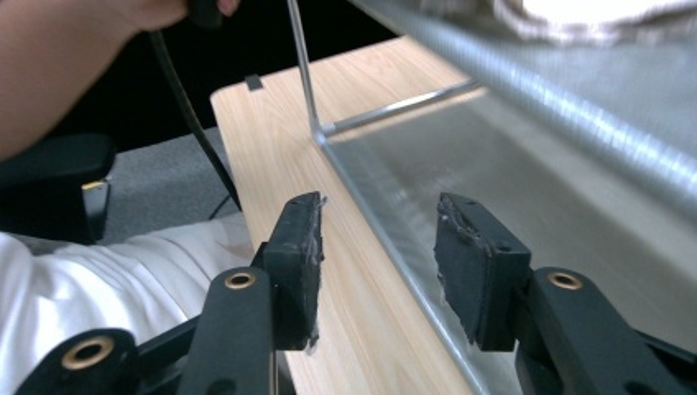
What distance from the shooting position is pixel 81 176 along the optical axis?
0.385 m

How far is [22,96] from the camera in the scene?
10.16 inches

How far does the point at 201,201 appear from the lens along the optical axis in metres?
1.285

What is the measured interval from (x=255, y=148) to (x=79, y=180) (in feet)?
0.627

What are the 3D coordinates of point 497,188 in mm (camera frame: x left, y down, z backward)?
(-137, -8, -327)

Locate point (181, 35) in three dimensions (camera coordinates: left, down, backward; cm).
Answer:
(52.6, -51.1, -112.3)

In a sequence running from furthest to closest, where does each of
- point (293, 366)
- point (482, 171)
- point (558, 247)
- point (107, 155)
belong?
point (107, 155)
point (482, 171)
point (558, 247)
point (293, 366)

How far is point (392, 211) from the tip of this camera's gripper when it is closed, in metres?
0.212

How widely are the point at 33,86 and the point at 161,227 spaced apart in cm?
105.8

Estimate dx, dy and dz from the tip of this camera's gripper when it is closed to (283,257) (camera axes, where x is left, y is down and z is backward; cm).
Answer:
(2.2, 0.6, 4.0)

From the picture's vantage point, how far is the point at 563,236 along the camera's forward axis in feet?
0.931

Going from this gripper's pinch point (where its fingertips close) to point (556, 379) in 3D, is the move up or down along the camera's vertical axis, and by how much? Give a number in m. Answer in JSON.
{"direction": "down", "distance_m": 0.025}

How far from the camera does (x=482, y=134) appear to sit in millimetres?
386

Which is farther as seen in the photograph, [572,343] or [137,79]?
[137,79]

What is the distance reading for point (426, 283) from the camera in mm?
268

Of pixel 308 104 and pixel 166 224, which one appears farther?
pixel 166 224

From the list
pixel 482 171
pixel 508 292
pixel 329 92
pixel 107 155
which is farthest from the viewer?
pixel 329 92

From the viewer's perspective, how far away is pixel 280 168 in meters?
0.385

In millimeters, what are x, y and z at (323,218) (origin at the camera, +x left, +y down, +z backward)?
(23, 19, -328)

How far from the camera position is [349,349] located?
0.790ft

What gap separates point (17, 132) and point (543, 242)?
424 millimetres

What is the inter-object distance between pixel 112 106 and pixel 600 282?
144.7cm

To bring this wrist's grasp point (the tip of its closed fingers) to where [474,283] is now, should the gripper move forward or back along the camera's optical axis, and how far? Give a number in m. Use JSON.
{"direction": "back", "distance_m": 0.033}

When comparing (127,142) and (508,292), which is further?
(127,142)

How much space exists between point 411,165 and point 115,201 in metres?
1.344

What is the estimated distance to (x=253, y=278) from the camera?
0.224 ft

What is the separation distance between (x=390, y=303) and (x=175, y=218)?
1167 millimetres
